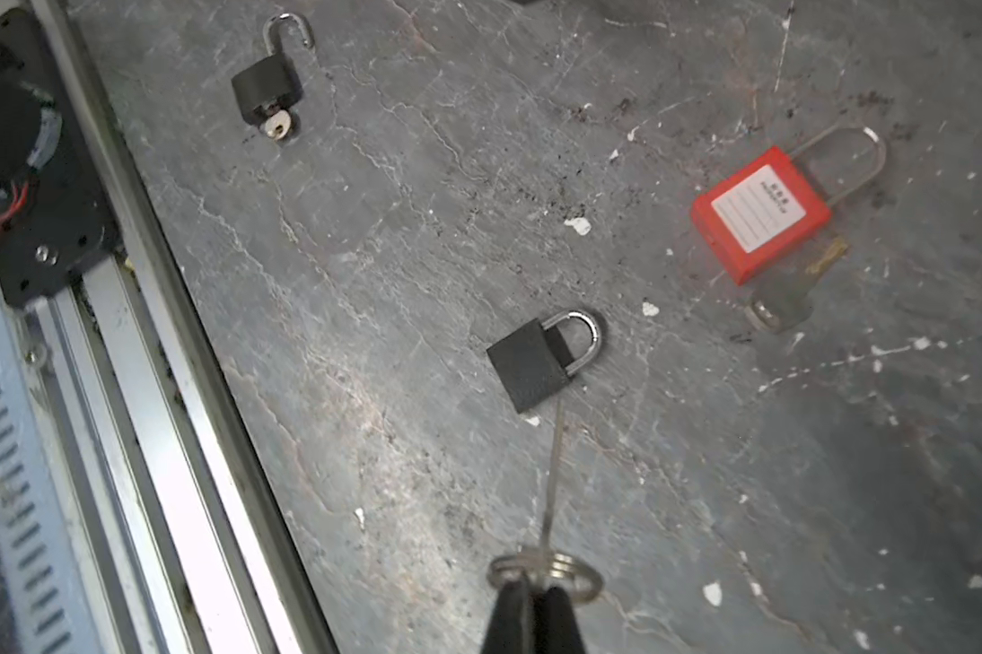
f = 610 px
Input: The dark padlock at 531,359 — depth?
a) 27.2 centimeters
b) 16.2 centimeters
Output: a
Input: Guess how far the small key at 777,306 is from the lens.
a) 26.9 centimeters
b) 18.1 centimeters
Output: a
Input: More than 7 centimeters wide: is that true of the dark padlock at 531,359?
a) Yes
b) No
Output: b
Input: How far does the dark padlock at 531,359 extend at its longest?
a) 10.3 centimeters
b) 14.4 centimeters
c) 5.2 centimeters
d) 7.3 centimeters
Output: c
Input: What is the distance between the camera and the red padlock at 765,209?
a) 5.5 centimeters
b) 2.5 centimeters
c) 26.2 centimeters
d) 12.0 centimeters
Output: c
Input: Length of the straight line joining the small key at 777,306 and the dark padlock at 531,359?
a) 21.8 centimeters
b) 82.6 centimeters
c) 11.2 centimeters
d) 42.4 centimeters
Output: c
